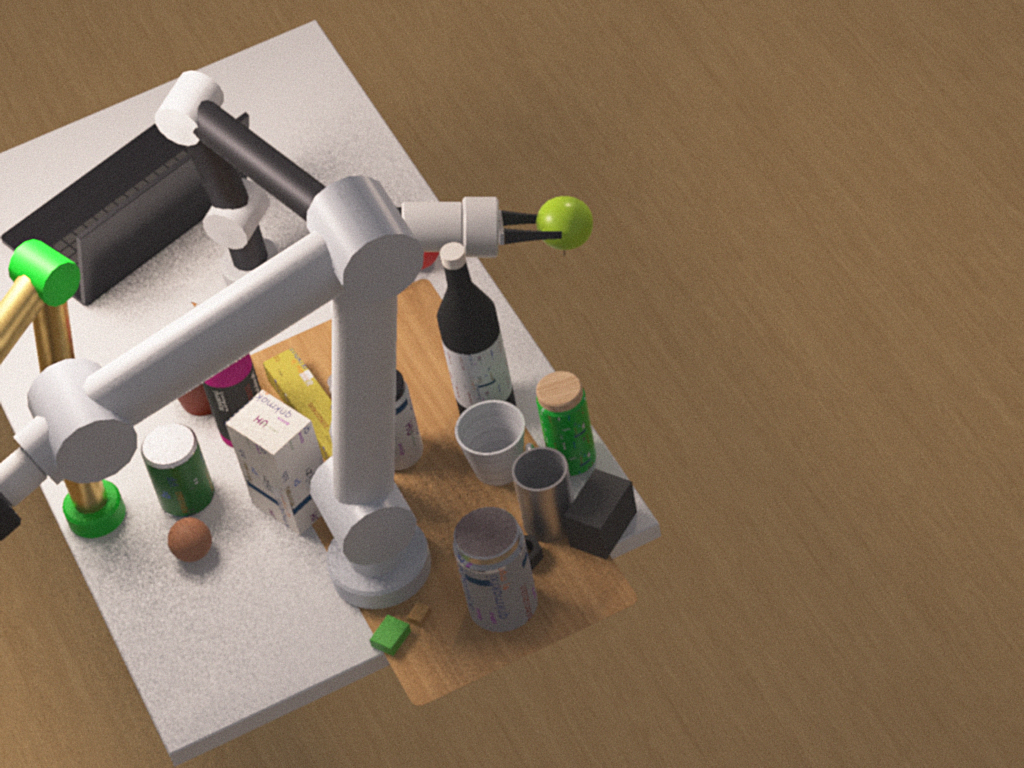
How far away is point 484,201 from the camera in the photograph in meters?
3.506

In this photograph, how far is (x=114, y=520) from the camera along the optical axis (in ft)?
11.788

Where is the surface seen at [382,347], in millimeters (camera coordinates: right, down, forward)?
(-148, -42, 3178)

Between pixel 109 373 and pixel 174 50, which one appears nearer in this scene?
pixel 109 373

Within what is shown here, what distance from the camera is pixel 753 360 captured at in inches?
182.05

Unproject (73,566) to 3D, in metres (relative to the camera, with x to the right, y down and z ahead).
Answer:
(-0.715, 0.298, 4.540)

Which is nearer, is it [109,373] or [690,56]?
[109,373]

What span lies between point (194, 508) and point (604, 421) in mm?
1144

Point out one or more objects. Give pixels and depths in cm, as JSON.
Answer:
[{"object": "jar", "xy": [495, 569], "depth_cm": 331.3}, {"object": "laptop", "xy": [129, 221], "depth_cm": 377.8}]

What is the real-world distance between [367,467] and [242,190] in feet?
1.943

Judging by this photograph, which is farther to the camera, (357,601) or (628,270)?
(628,270)

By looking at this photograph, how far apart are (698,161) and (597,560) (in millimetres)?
1616

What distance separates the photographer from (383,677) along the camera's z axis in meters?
4.310

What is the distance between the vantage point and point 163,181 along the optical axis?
376.6 centimetres

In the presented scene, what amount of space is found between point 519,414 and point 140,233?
2.128ft

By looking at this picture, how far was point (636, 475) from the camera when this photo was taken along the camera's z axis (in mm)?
4500

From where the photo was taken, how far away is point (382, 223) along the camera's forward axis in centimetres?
305.0

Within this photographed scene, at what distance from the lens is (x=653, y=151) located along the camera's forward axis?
16.324 ft
